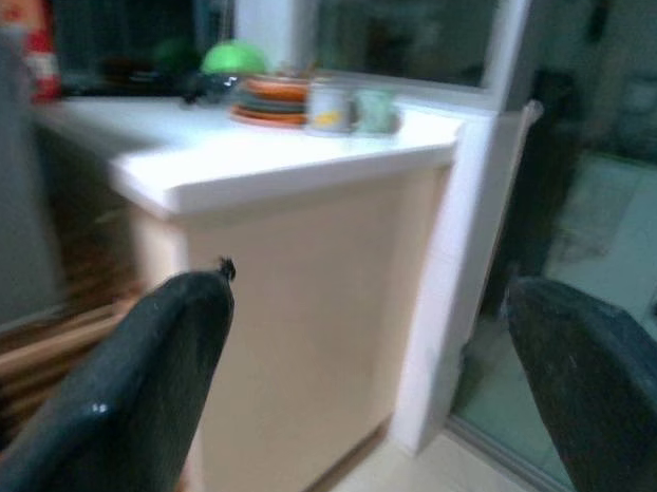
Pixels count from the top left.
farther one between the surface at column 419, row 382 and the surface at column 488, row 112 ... the surface at column 419, row 382
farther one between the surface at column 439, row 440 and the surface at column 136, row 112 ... the surface at column 439, row 440
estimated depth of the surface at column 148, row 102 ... 87 cm
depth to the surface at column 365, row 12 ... 88 cm
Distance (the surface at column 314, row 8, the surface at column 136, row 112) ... 44 cm
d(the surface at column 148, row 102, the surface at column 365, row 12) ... 48 cm
